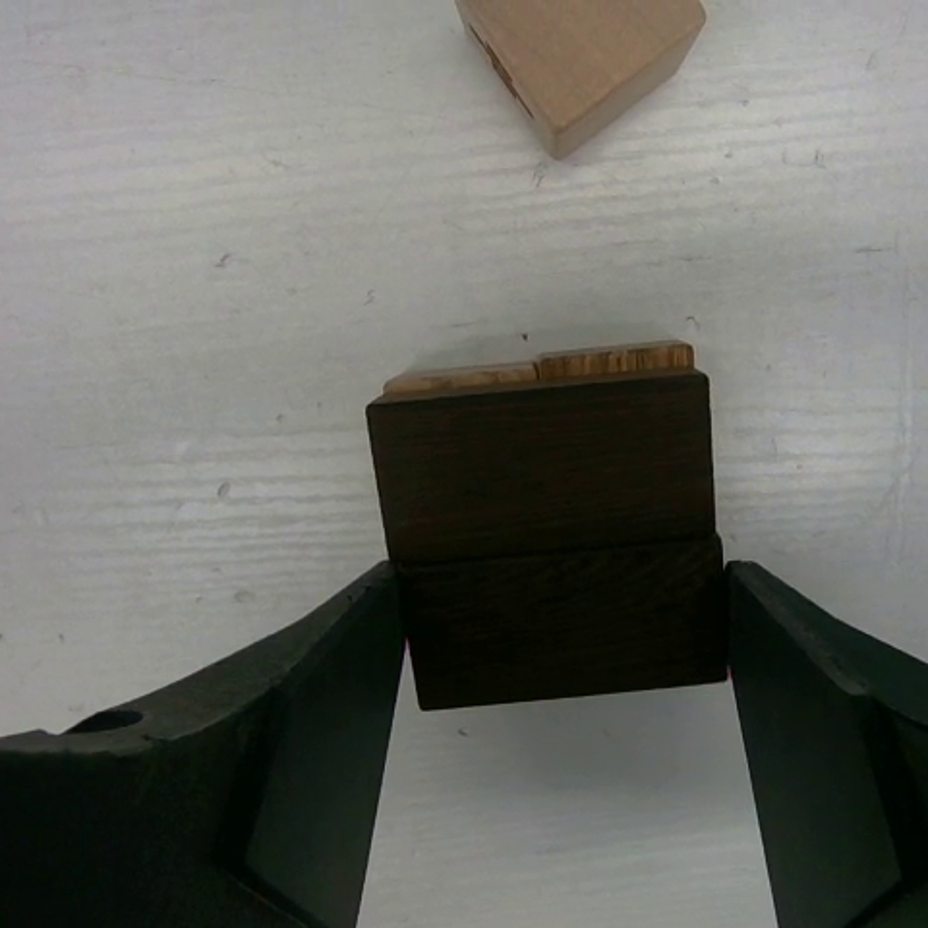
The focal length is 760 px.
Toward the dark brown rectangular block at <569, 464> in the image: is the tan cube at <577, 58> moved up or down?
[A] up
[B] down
[B]
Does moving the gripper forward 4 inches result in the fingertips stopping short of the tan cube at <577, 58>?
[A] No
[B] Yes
[A]
